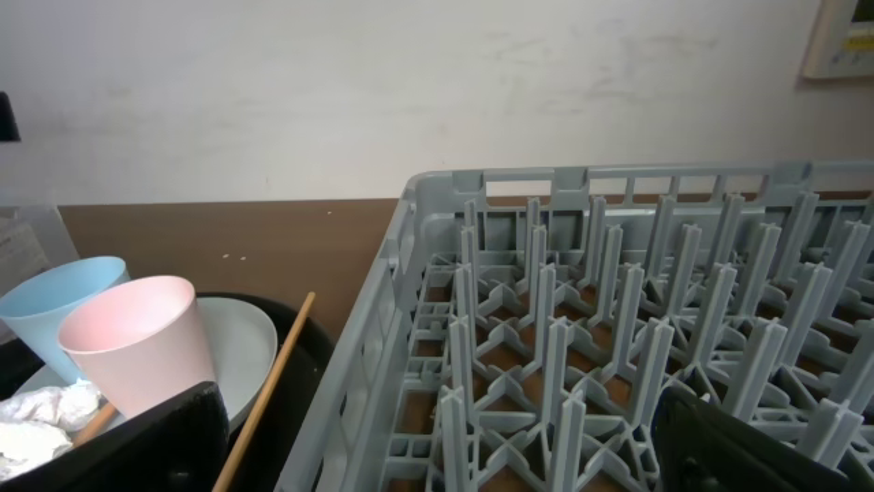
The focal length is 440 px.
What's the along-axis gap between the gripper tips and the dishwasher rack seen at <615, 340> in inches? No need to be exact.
Along the tool axis, the dishwasher rack seen at <615, 340> sits beyond the tool tip by 7 inches.

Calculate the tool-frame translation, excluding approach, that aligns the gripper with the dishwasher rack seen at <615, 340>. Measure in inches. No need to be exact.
To line the gripper up with the dishwasher rack seen at <615, 340> in its own frame, it should move 5 inches to the right and 5 inches down.

